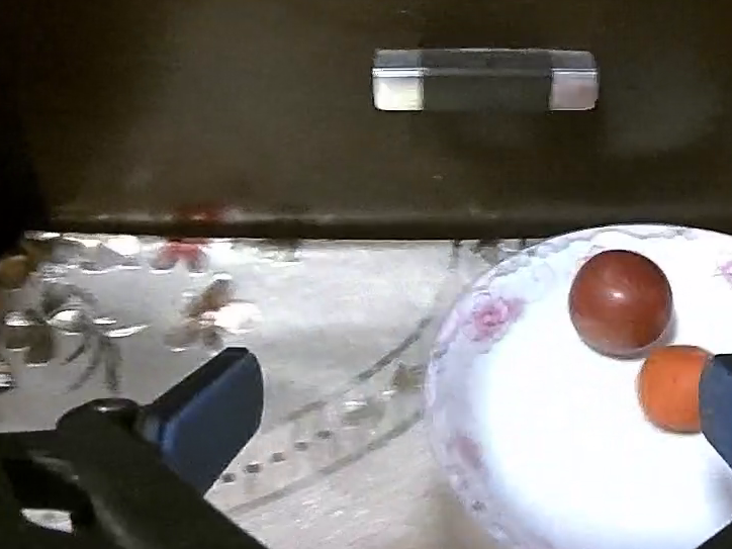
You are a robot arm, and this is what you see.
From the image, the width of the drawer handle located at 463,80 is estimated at twenty-six millimetres.
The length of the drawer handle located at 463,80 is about ninety-one millimetres.
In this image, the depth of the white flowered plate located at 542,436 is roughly two hundred sixty-nine millimetres.
